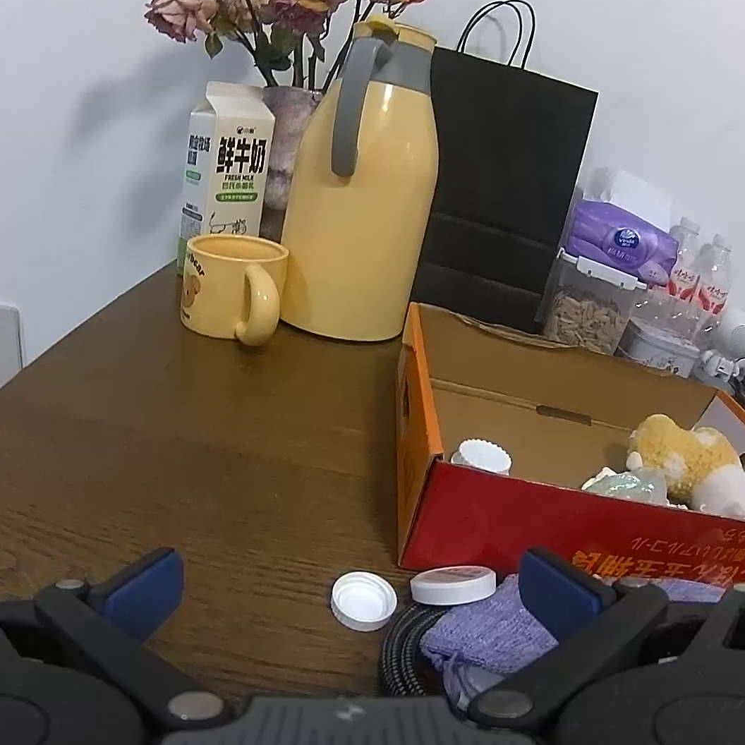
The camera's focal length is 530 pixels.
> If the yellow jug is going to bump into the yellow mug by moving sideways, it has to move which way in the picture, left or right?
Left.
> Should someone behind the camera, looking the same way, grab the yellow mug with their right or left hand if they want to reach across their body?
Right.
